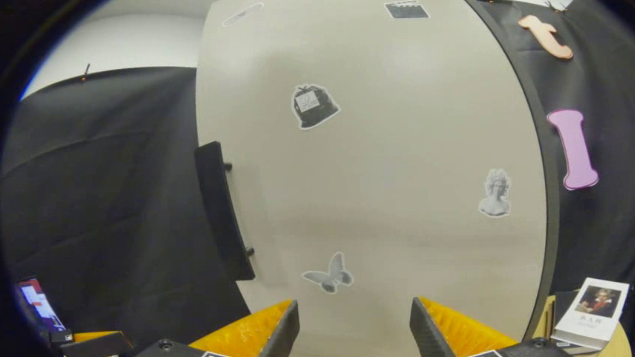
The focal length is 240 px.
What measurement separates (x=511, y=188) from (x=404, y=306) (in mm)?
218

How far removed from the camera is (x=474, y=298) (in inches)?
8.63

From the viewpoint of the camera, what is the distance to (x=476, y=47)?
0.192m

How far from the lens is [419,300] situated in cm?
11.9

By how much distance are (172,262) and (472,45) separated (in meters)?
0.957

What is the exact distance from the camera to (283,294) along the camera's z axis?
328 millimetres

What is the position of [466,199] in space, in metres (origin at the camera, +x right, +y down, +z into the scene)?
(0.159, 0.021, 0.219)

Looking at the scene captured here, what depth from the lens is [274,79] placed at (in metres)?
0.295

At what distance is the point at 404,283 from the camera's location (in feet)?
0.835

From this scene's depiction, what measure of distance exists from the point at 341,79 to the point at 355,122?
6.4 cm

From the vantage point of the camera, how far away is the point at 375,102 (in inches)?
9.80

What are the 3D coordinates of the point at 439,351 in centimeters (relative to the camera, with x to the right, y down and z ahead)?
(5.2, 8.6, 6.8)

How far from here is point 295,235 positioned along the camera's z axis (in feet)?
1.000

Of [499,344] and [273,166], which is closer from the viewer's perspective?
[499,344]

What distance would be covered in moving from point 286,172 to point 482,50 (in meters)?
0.297

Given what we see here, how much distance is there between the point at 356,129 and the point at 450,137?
10.3cm

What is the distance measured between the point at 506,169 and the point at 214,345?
0.299m

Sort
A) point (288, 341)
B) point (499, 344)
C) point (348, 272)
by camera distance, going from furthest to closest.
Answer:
1. point (348, 272)
2. point (288, 341)
3. point (499, 344)

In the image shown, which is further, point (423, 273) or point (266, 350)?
point (423, 273)

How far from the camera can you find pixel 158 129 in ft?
2.490

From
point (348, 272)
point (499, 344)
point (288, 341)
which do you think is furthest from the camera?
point (348, 272)

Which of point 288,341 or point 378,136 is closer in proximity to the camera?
point 288,341

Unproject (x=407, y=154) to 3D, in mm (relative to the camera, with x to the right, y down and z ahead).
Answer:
(94, -31, 241)
